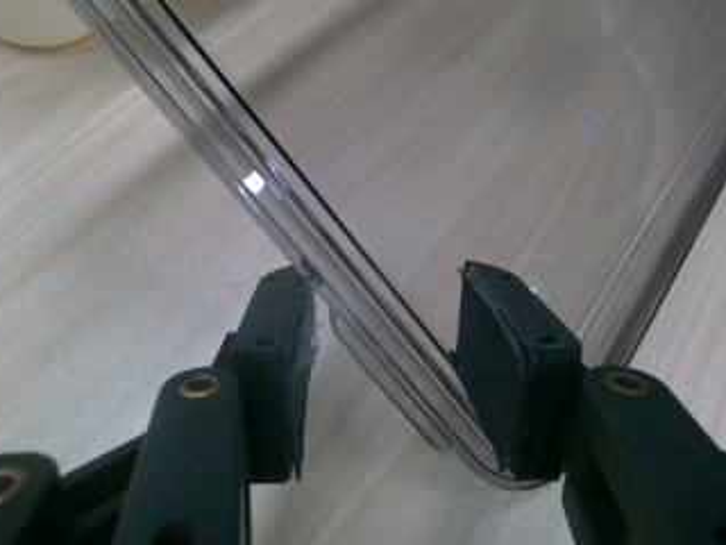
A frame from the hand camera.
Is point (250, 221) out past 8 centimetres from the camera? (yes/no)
yes
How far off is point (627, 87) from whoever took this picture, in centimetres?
Point (627, 87) sits 20.7 centimetres from the camera.
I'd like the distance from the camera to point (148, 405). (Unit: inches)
Seen from the camera, point (148, 405) lies at a depth of 4.9 inches.
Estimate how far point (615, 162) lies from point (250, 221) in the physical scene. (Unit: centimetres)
Point (250, 221) and point (615, 162) are 13.6 centimetres apart.
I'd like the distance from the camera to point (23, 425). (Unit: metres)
Point (23, 425) lies at roughly 0.116 metres from the camera.
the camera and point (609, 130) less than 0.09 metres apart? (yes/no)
no
